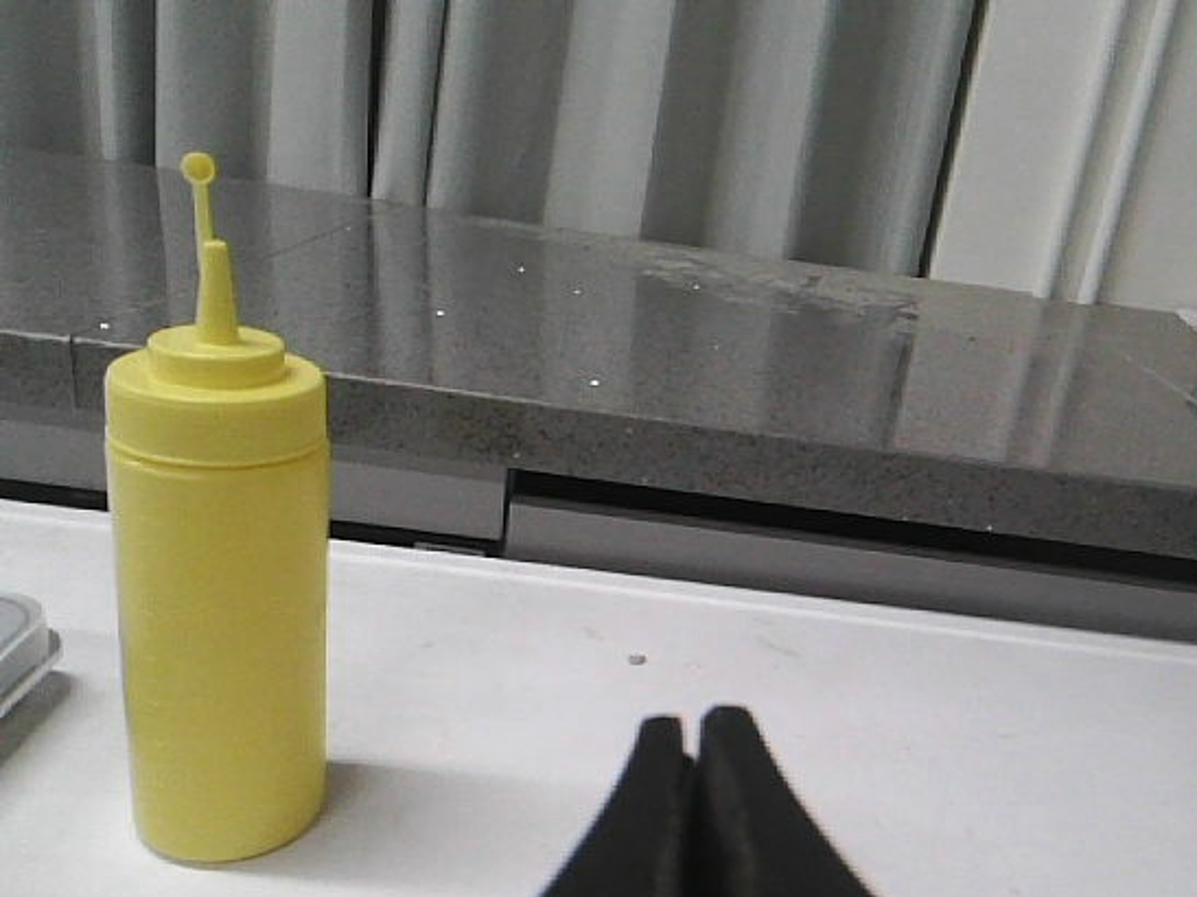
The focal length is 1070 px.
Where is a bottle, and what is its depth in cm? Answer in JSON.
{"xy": [215, 414], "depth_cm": 30.2}
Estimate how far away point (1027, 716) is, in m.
0.52
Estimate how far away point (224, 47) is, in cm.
110.4
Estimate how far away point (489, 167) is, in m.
1.14
